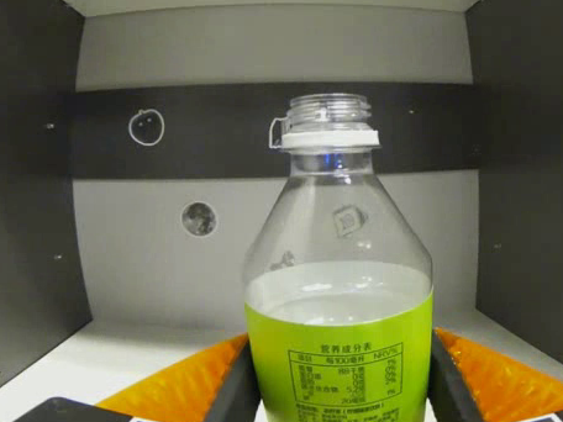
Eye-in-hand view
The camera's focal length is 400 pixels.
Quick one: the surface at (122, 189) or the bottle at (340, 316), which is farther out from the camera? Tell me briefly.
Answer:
The surface at (122, 189) is the farther one.
